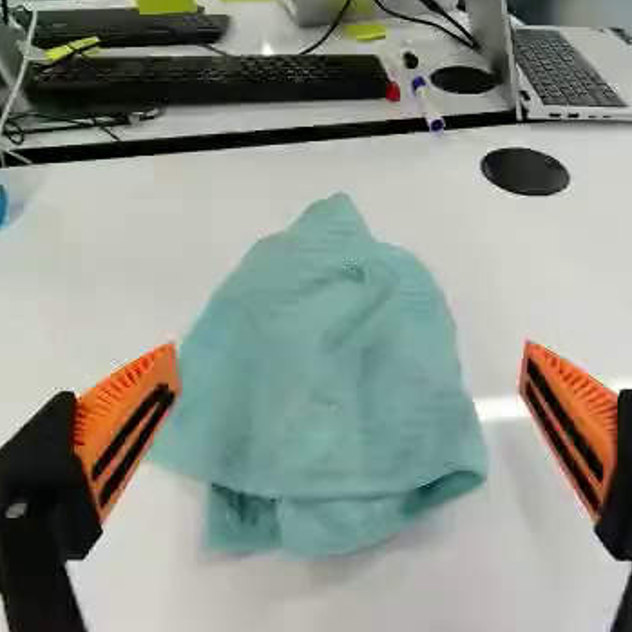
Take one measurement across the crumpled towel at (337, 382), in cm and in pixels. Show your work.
Real span ≈ 18.8 cm
Opposite edges: (193, 478), (448, 310)
Span in the image = √((448 − 193)² + (478 − 310)²) = 305 px
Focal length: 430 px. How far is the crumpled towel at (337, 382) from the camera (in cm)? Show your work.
Depth = focal length × real span / span in the image = 430 × 18.8 / 305 = 26.5 cm
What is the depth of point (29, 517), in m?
0.10
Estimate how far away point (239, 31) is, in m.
0.75
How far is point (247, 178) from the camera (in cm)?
45.4
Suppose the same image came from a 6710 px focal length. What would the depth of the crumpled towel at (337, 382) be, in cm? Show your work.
Depth = focal length × real span / span in the image = 6710 × 18.8 / 305 = 413.6 cm
